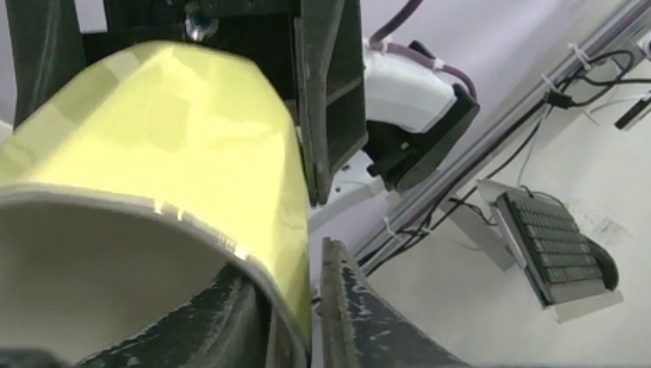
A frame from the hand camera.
Compute the norm of the vector from point (382, 143) to point (615, 142). Answer in cm. Leave out the unit. 68.2
Compute the norm of the vector from point (139, 186) to point (74, 149). Answer in cm. Leave out the unit. 1.8
Compute the norm of the vector from point (424, 11) to point (457, 311). Answer in cm. Leave out the unit. 69.7
Determine the additional camera distance of point (424, 11) over point (139, 186). Answer in cm. Leave out the unit. 71.4
Point (615, 142) or point (382, 143), which one's closer? point (382, 143)
what is distance of point (74, 149) to the camera
Answer in cm. Leave out the unit. 11.5
